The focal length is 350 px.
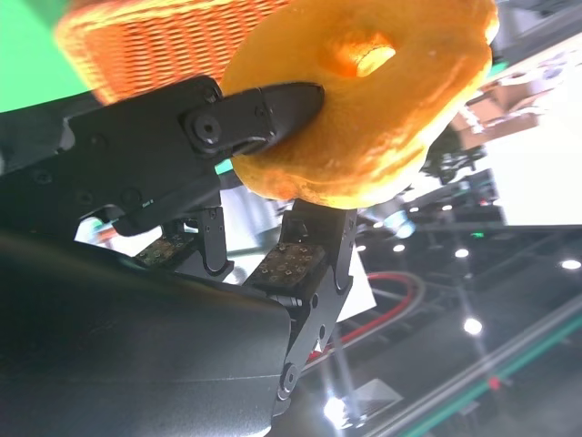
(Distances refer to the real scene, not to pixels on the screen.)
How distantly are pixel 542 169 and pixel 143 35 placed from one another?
8.827 ft

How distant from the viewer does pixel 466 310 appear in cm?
454.9

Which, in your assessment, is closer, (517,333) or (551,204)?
(551,204)

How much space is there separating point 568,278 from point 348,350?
2.904m

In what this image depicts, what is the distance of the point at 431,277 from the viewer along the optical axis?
5.699 metres

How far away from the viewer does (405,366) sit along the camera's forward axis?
3996 millimetres

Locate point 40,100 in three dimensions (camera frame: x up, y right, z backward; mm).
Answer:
(154, -337, -462)

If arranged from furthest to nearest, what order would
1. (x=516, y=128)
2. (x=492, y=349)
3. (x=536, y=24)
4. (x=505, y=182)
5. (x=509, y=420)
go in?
(x=492, y=349) > (x=509, y=420) > (x=505, y=182) > (x=516, y=128) > (x=536, y=24)

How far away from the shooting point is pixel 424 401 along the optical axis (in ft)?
11.426

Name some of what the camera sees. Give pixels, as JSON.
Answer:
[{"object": "bread", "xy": [364, 100]}]

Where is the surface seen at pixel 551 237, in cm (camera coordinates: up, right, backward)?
(-29.3, 380.2, -520.1)

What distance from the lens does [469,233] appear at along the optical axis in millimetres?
6159

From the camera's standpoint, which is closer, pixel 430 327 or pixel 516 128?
pixel 516 128

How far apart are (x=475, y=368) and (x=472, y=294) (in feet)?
4.682

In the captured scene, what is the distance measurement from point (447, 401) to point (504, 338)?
3.494 feet

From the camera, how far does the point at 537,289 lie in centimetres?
442.4

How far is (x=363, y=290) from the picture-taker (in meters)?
2.248

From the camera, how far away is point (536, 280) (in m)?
4.575
